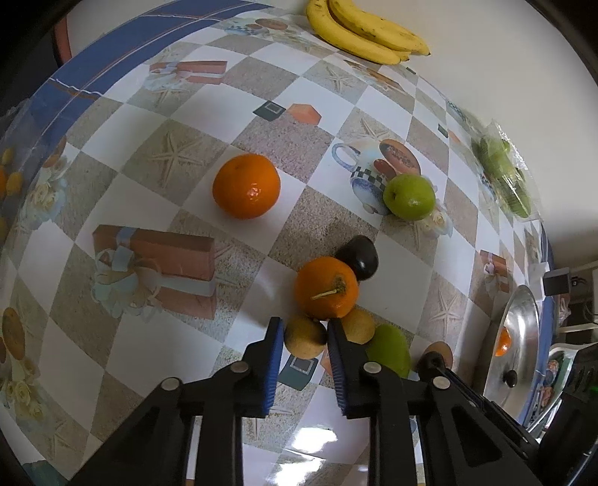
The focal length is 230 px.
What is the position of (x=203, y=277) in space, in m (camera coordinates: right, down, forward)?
(-0.059, 0.008, 0.127)

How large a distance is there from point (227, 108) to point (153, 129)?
0.210 feet

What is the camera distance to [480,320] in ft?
0.65

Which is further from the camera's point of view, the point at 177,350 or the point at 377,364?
the point at 177,350

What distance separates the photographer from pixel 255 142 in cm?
15.3

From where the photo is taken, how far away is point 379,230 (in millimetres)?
172

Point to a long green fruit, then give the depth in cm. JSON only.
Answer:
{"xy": [388, 349], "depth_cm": 12.5}

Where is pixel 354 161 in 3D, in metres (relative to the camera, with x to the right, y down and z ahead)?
(0.043, -0.086, 0.177)

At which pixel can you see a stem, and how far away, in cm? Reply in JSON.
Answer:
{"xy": [324, 294], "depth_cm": 11.6}

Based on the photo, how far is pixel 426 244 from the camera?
0.18 meters

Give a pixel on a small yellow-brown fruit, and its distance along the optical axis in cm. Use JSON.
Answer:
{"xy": [305, 338], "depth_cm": 11.8}

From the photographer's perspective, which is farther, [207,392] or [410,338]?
[410,338]

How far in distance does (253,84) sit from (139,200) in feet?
0.48

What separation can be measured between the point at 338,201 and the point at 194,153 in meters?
0.11

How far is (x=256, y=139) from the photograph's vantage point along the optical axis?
0.15m

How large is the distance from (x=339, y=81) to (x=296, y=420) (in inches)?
12.52

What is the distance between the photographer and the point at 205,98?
0.15 m

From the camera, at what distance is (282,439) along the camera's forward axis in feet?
0.40

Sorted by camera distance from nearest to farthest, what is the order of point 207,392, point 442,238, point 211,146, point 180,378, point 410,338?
point 207,392 → point 180,378 → point 211,146 → point 410,338 → point 442,238

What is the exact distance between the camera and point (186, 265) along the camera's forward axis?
125 mm
